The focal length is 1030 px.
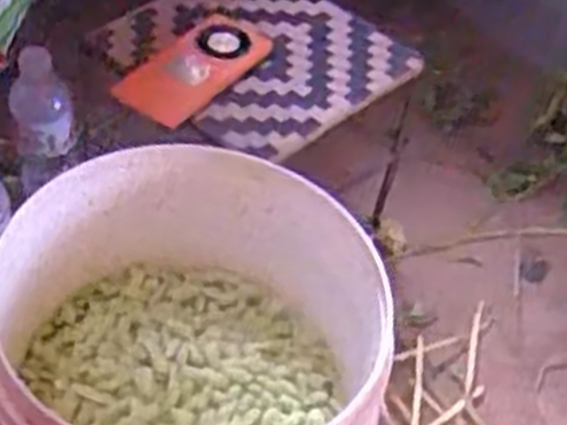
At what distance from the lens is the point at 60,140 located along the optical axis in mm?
1007

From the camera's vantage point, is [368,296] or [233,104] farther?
[233,104]

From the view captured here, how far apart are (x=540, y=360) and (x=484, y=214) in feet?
0.619

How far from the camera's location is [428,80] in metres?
1.256

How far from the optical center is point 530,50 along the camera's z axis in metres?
1.233

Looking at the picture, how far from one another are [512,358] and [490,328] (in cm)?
4.2

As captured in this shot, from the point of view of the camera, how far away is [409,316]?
1.081 metres

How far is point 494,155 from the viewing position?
3.960 feet

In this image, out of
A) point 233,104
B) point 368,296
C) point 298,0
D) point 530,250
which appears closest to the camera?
point 368,296

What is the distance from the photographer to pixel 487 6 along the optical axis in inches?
49.44

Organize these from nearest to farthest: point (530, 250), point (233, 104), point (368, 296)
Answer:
point (368, 296) → point (233, 104) → point (530, 250)

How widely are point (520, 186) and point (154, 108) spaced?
480mm

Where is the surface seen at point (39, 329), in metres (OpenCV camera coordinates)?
(-0.194, 0.093, 0.802)

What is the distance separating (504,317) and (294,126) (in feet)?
1.114

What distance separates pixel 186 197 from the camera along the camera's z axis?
0.772 m

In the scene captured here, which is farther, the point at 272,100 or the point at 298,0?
the point at 298,0

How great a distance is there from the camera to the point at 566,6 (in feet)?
3.988

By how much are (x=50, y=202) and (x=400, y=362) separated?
0.420 m

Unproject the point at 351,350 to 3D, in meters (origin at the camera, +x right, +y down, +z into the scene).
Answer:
(0.050, 0.103, 0.768)

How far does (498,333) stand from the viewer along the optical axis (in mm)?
1073

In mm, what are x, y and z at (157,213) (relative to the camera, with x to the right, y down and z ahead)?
(-97, 0, 783)

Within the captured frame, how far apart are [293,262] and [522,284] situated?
419 mm

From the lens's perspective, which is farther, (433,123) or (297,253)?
(433,123)
